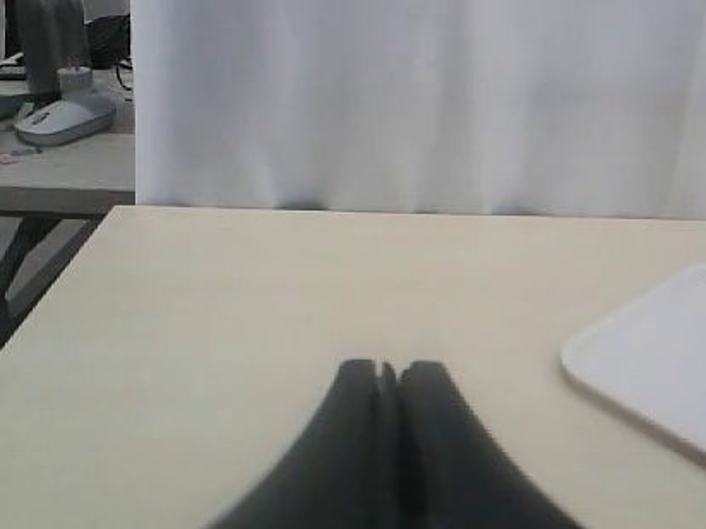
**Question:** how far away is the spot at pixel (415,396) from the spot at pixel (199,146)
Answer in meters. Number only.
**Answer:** 0.643

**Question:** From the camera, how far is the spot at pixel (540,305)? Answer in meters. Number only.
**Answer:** 0.584

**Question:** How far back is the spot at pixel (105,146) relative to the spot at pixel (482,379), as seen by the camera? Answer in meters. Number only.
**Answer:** 0.432

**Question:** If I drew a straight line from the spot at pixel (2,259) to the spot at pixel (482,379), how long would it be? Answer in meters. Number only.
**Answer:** 0.802

